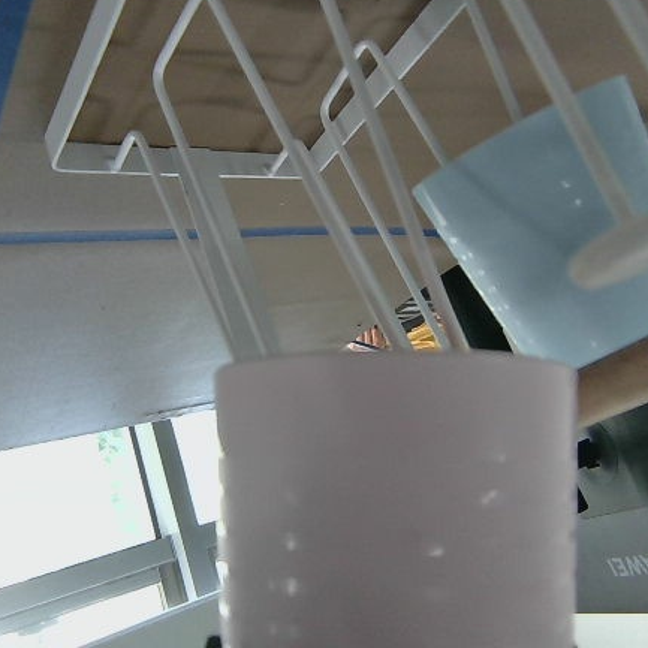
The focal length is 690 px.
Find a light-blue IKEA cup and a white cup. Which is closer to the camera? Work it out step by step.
Light-blue IKEA cup: at (517, 205), depth ~ 20.3 cm
White cup: at (401, 484), depth ~ 9.0 cm
Comparison: 9.0 < 20.3
Closer: white cup
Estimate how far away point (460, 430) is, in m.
0.091
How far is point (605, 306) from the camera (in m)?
0.203
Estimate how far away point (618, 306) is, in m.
0.202
